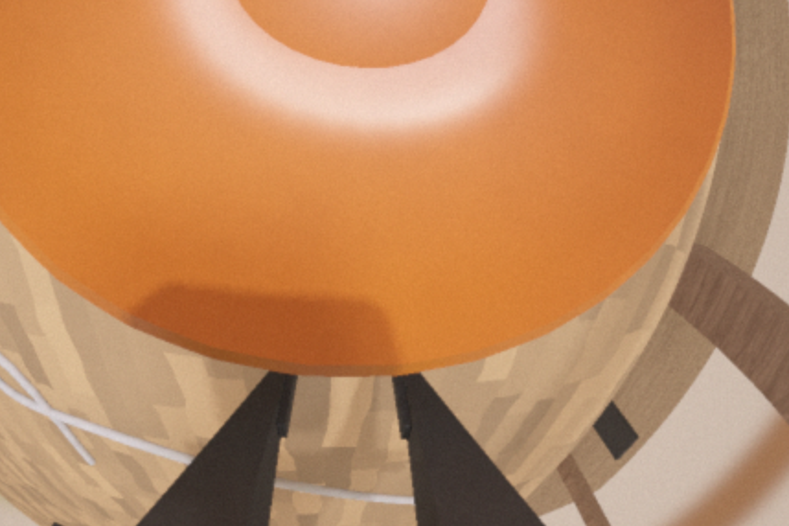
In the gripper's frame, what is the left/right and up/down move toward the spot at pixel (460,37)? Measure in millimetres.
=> Jog 34 mm to the right and 100 mm up.
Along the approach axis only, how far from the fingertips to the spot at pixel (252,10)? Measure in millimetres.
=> 14 mm ahead.
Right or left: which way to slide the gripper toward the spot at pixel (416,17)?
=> That's right.
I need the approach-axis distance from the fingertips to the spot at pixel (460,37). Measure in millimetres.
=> 20 mm ahead.
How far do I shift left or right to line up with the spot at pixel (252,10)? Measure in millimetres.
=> Estimate: 25 mm to the left.
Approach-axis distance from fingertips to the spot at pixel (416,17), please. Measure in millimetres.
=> About 18 mm along the axis.
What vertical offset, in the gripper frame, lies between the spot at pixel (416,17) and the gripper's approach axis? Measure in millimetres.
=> Looks like 105 mm up.
